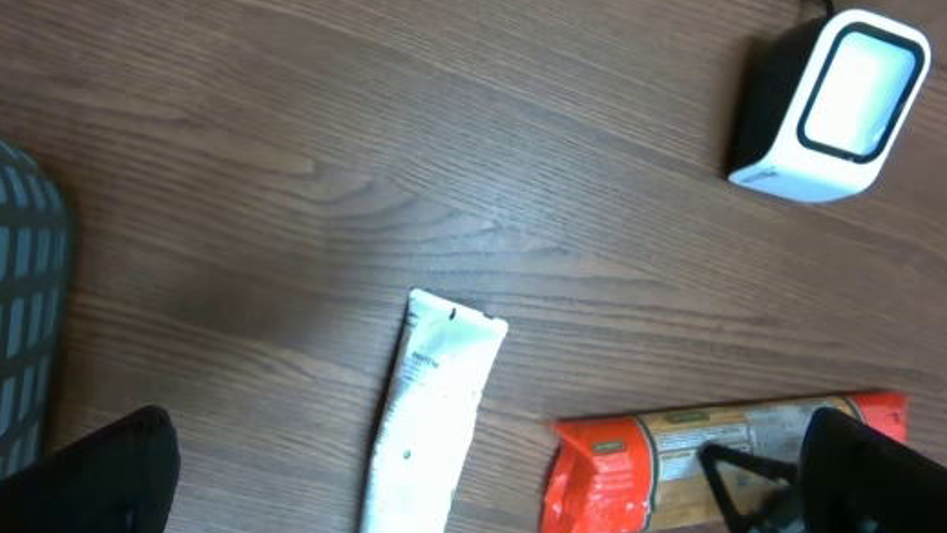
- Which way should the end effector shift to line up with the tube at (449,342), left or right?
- left
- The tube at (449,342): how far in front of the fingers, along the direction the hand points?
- 24.9 centimetres
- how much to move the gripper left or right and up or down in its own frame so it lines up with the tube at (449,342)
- left: 2.0 centimetres, then down: 16.5 centimetres
